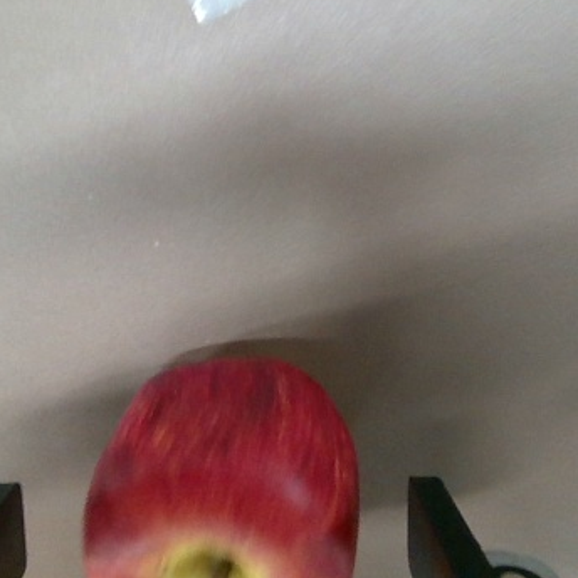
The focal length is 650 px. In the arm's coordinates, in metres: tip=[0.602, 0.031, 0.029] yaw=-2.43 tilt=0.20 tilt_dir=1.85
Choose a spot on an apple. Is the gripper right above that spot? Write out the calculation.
Apple: at (222, 503)
Going straight down, the gripper lands at: (219, 495)
Error right in the image ≈ 0.005 m
Error up in the image ≈ 0.020 m
Image right, in the arm's axes = (cos(yaw), sin(yaw)) = (cos(-2.43), sin(-2.43)) = (-0.757, -0.653)
Image up, in the arm's axes = (-sin(yaw), cos(yaw)) = (0.653, -0.757)
Move = error right × image right + error up × image up = 0.005 × (-0.757, -0.653) + 0.020 × (0.653, -0.757) = (0.009, -0.018) m
Goal = tip + move = (0.602, 0.031) + (0.009, -0.018) = (0.611, 0.013) m
Length of the move = √(0.009² + (-0.018)²) = 0.02012 m
Lined up (within 0.02 m)? 0.02012 ≥ 0.02, so no
